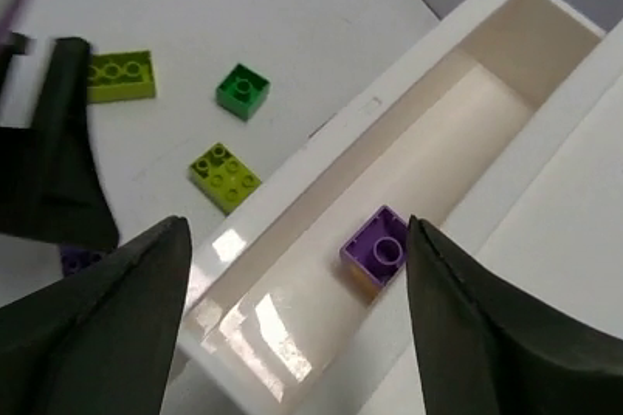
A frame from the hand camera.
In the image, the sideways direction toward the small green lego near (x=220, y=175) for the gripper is left.
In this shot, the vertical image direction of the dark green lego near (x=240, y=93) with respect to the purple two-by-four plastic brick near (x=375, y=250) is up.
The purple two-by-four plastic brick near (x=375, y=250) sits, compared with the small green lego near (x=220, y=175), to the right in the photo.
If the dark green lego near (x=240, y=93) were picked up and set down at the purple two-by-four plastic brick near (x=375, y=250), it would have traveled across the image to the right.
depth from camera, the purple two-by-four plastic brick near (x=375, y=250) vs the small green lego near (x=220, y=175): closer
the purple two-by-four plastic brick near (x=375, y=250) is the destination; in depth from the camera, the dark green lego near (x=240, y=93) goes closer
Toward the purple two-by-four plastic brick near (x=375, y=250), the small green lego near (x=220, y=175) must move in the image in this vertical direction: down.
